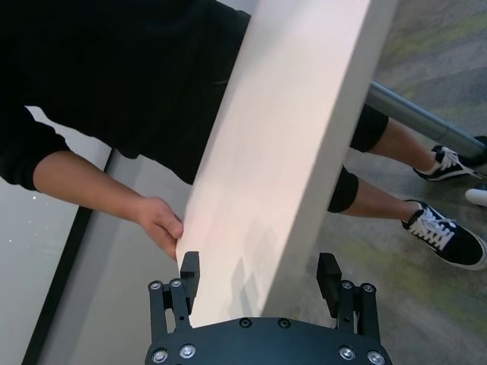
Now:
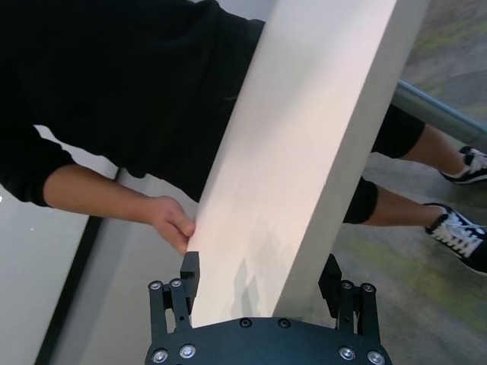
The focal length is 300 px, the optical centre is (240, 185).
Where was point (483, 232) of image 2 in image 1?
[455, 225]
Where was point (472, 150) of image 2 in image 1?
[442, 149]
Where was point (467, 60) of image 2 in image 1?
[436, 65]
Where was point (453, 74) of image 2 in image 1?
[424, 78]
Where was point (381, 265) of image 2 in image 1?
[363, 262]
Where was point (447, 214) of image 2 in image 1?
[423, 209]
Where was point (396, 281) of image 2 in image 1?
[378, 277]
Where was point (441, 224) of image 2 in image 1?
[417, 219]
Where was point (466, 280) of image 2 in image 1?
[442, 271]
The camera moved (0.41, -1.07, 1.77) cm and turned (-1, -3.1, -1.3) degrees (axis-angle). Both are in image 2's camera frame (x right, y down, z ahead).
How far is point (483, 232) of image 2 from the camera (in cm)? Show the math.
Same point in image 1: (455, 225)
Lens distortion: small
Corrected for the turn = (455, 225) rotated by (1, 3.1, 1.3) degrees = (479, 226)
Parallax in y = 226 - 232 = -6 px, too small to triangulate
Depth by eye: about 76.4 cm
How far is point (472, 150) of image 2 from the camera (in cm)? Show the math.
Same point in image 1: (442, 149)
Lens distortion: small
Corrected for the turn = (442, 149) rotated by (1, 3.1, 1.3) degrees = (468, 147)
Parallax in x = 468 - 472 = -4 px, too small to triangulate
Depth by eye: about 81.0 cm
